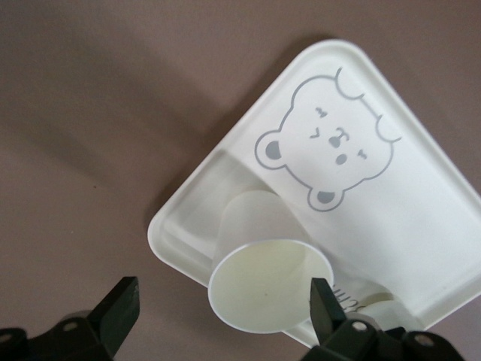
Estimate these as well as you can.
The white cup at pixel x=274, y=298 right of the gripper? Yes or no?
yes
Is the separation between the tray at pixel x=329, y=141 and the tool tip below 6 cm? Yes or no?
no
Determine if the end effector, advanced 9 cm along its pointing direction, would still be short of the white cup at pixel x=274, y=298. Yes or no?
no
